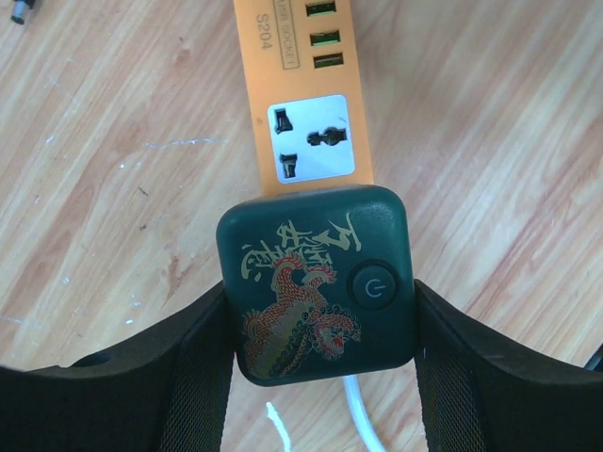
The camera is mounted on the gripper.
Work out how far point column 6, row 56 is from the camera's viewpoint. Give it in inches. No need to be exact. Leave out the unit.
9
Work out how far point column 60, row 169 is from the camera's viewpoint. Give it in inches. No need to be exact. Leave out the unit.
9
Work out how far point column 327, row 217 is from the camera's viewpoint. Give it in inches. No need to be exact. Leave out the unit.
5
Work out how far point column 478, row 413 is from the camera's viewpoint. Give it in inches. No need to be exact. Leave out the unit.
3
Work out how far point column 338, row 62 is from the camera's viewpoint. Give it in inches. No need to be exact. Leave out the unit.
6
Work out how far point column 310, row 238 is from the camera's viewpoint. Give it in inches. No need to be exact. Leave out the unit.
5
